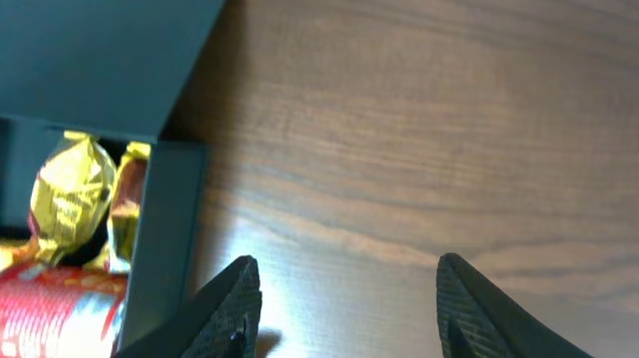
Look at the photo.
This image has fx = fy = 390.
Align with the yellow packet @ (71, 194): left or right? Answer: Left
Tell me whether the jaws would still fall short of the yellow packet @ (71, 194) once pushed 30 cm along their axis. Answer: No
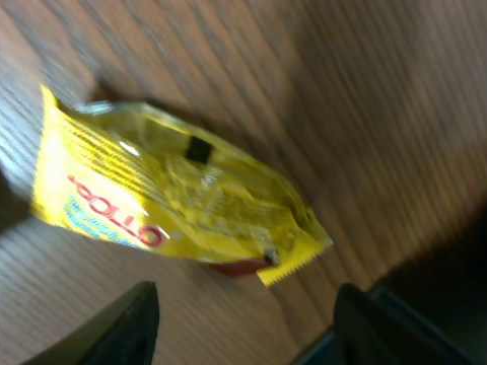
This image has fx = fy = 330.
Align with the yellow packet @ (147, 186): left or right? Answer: Left
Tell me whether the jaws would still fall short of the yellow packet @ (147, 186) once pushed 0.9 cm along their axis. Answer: Yes
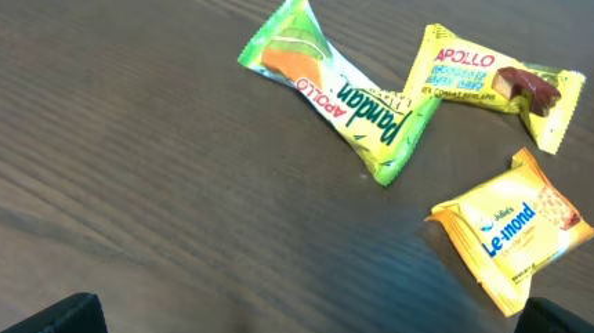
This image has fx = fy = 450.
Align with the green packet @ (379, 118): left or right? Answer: Right
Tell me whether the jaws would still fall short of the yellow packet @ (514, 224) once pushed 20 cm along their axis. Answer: No
